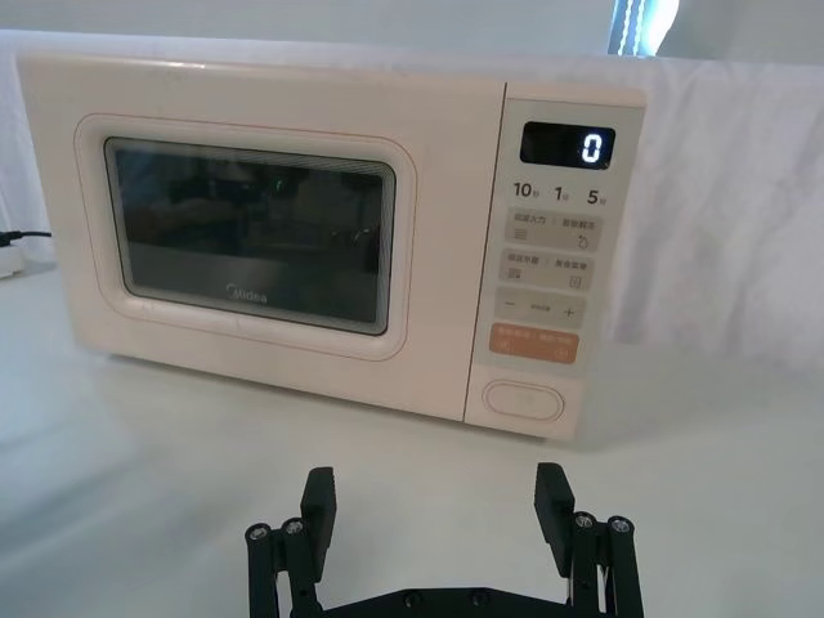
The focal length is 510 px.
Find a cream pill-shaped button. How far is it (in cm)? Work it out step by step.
Pixel: (524, 398)
Edge pixels: (483, 395), (564, 406)
Size in the image = sqrt((564 - 483)^2 + (406 - 395)^2) = 82 px
Actual size: about 5.9 cm
Distance from the camera = focal length * actual size / size in the image = 510 * 5.9 / 82 = 36.7 cm
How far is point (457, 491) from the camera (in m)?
0.338
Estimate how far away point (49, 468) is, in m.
0.328
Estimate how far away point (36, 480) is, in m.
0.317
